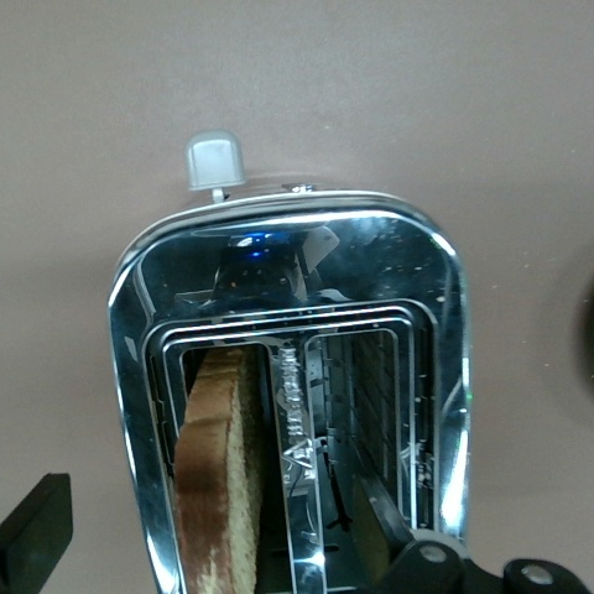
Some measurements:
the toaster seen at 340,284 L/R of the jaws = right
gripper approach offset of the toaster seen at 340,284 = 3 centimeters
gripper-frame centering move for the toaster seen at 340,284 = right by 5 centimeters, then up by 7 centimeters
